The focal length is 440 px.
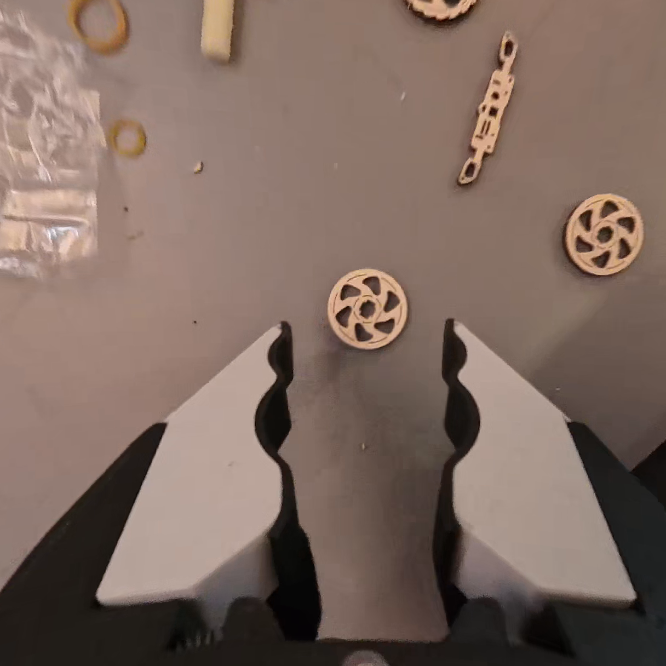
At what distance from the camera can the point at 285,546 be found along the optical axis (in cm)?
7.1

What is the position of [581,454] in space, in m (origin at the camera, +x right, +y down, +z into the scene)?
(0.048, 0.023, 0.078)

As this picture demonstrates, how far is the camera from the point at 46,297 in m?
0.184

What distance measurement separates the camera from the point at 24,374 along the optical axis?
0.185m

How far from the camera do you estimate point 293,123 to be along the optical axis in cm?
17.9

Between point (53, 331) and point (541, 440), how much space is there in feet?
0.598

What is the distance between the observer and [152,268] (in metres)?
0.183

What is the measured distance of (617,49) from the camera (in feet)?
0.571

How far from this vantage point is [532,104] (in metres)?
0.176

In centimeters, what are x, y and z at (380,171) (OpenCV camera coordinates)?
(2.0, -6.2, 17.9)

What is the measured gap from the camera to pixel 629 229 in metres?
0.175

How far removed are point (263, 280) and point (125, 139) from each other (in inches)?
2.83

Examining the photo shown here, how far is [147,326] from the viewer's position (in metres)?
0.184

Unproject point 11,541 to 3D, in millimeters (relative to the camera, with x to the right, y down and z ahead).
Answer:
(-132, 88, 188)
